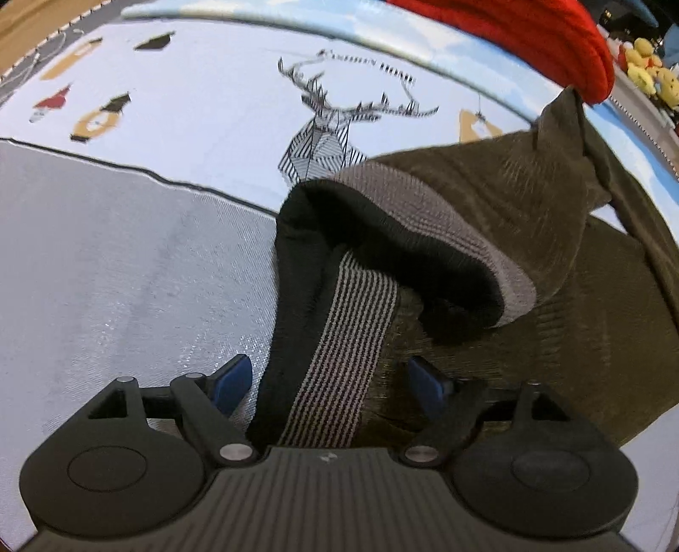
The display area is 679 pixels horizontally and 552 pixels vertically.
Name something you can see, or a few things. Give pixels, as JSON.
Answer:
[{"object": "striped elastic band", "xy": [348, 340]}]

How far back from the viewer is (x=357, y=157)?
0.254 meters

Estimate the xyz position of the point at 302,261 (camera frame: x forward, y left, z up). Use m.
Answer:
(0.175, 0.016, 0.013)

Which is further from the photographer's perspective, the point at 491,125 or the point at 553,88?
the point at 553,88

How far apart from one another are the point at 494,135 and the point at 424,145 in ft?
0.400

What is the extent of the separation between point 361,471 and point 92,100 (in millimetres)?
446

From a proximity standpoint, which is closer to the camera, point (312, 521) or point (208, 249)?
point (312, 521)

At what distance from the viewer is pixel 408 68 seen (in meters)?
0.348

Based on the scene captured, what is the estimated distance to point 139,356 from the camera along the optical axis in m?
0.162

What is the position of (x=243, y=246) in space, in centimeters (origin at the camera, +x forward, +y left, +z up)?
(20.2, 5.8, 2.5)

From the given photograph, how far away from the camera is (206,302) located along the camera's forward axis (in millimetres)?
183

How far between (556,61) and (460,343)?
2.384ft

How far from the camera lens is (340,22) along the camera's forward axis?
387mm

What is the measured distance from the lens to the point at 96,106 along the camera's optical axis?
24.8 centimetres

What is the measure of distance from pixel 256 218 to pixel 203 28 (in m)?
0.423

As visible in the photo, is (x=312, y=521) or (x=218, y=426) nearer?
(x=312, y=521)

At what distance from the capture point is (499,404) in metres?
0.081

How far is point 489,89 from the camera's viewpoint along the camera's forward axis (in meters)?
0.364
